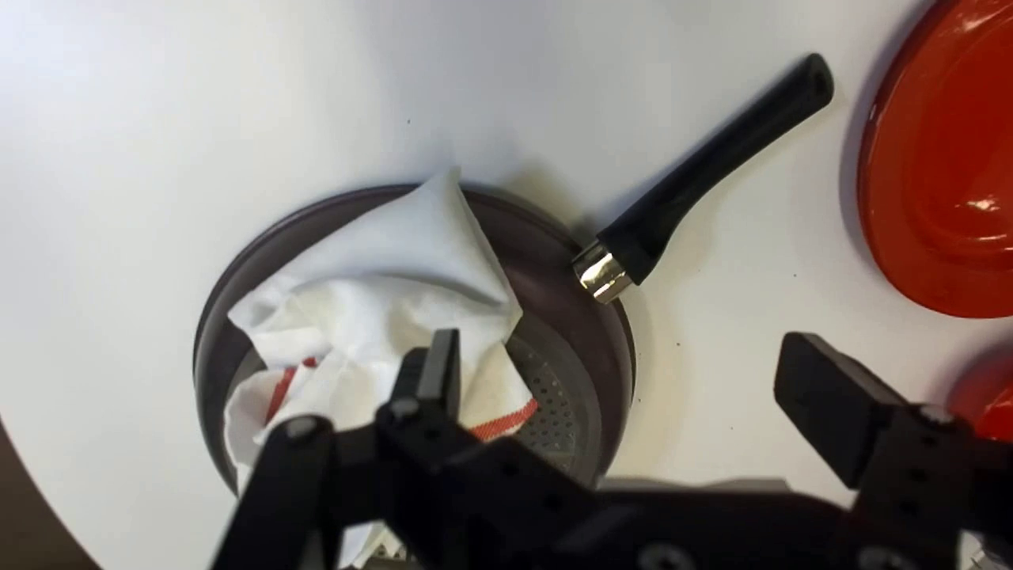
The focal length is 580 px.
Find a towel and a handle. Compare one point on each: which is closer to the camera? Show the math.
Towel: pixel (395, 309), depth ≈ 28.2 cm
Handle: pixel (712, 161), depth ≈ 35.0 cm
Depths: 28.2 < 35.0
Answer: towel
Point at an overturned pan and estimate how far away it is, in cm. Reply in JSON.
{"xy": [553, 309], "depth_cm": 33.7}
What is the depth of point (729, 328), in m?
0.43
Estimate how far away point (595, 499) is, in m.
0.09
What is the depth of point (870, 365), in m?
0.47
